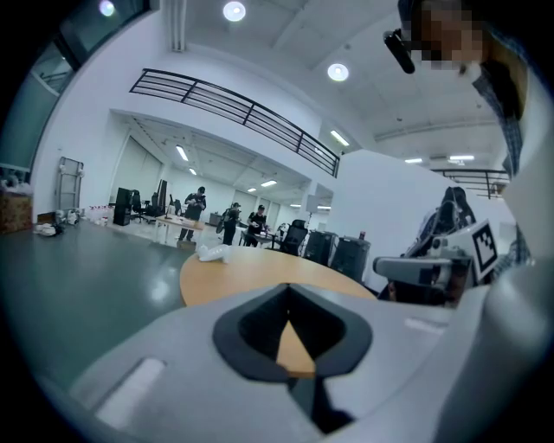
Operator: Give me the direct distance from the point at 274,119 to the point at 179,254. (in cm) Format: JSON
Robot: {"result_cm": 365.8}
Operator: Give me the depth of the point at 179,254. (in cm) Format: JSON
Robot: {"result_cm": 203.9}
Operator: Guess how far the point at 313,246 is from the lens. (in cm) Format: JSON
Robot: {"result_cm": 291.0}
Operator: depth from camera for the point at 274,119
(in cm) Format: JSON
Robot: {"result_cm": 274.8}
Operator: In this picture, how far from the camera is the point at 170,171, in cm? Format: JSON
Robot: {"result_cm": 475.9}
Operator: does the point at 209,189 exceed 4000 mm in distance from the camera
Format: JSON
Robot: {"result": true}
